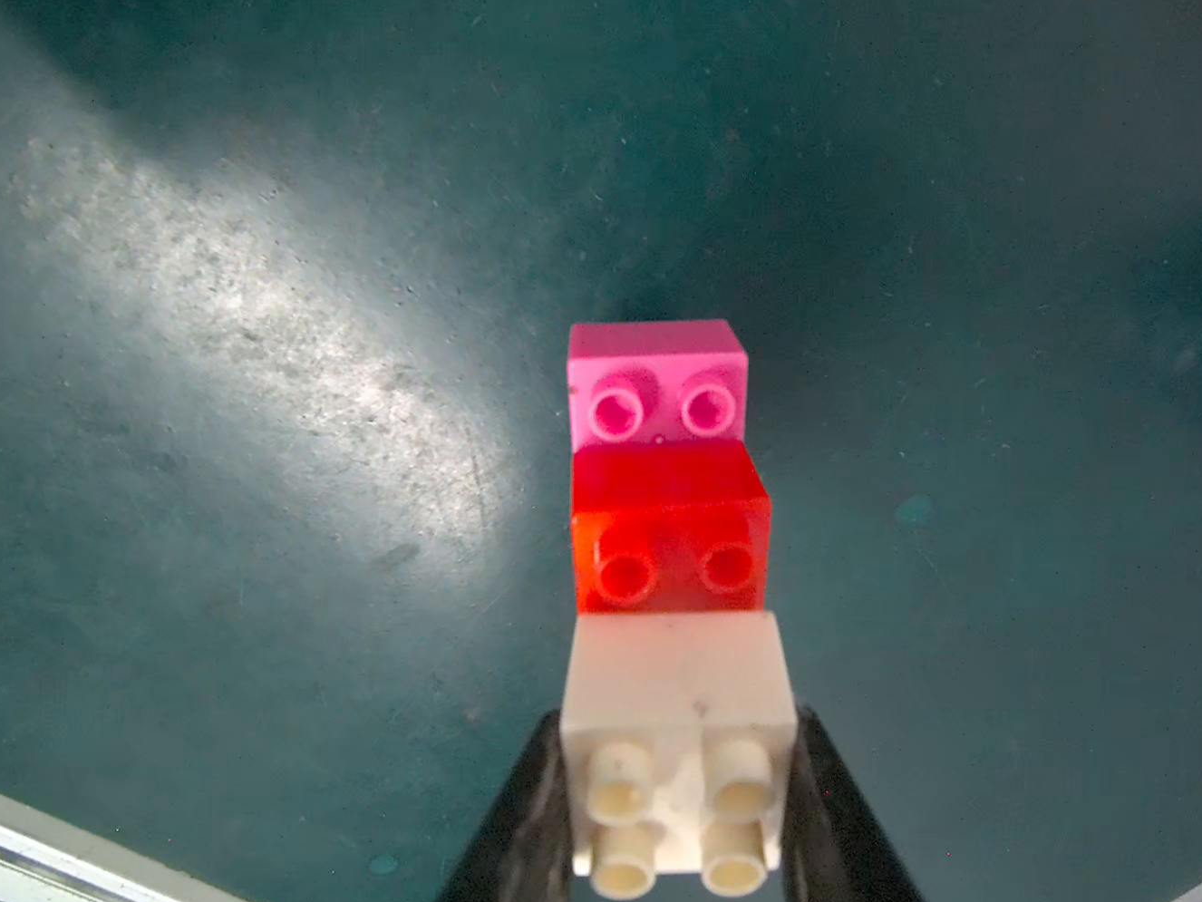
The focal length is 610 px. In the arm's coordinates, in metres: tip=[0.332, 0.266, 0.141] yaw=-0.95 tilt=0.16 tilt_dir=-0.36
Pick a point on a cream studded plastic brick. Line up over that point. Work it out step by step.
Cream studded plastic brick: at (678, 698)
Where the gripper would land: (663, 749)
Gap right in the image: about 0.002 m
Gap up in the image: about 0.013 m
Image right, in the arm's axes = (cos(yaw), sin(yaw)) = (cos(-0.95), sin(-0.95)) = (0.582, -0.813)
Image up, in the arm's axes = (-sin(yaw), cos(yaw)) = (0.813, 0.582)
Move = gap right * image right + gap up * image up = 0.002 * (0.582, -0.813) + 0.013 * (0.813, 0.582) = (0.012, 0.006) m
Goal = tip + move = (0.332, 0.266) + (0.012, 0.006) = (0.344, 0.272) m
Length of the move = sqrt(0.012^2 + 0.006^2) = 0.013 m
Lined up before the move (within 0.02 m)? 0.013 < 0.02, so yes
